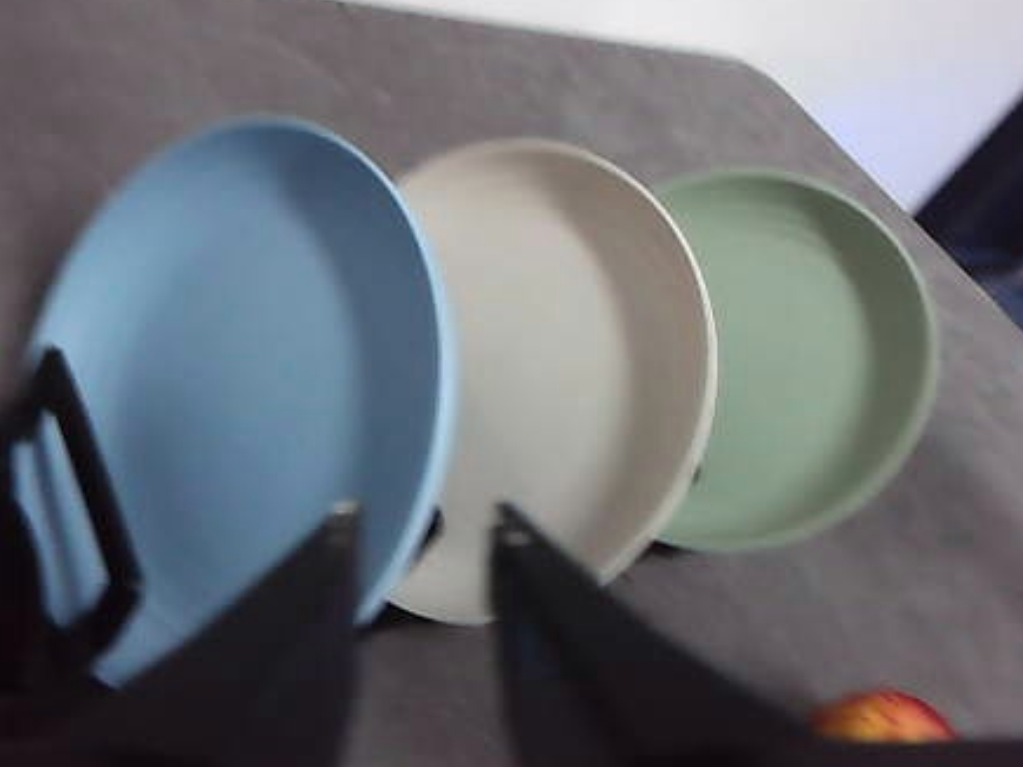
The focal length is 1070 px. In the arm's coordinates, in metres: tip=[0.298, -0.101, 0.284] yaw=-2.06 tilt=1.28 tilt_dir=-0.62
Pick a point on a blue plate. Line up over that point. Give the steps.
Blue plate: at (250, 316)
Going straight down, the gripper lands: below the picture
Gap right in the picture ≈ -0.006 m
Gap up in the picture ≈ 0.221 m
Picture right, in the arm's axes = (cos(yaw), sin(yaw)) = (cos(-2.06), sin(-2.06)) = (-0.470, -0.883)
Picture up, in the arm's axes = (-sin(yaw), cos(yaw)) = (0.883, -0.470)
Move = gap right · picture right + gap up · picture up = -0.006 · (-0.470, -0.883) + 0.221 · (0.883, -0.470) = (0.198, -0.099) m
Target = tip + move = (0.298, -0.101) + (0.198, -0.099) = (0.496, -0.200) m
Length of the move = √(0.198² + (-0.099)²) = 0.221 m
Lined up already (within 0.02 m)? 0.221 ≥ 0.02, so no
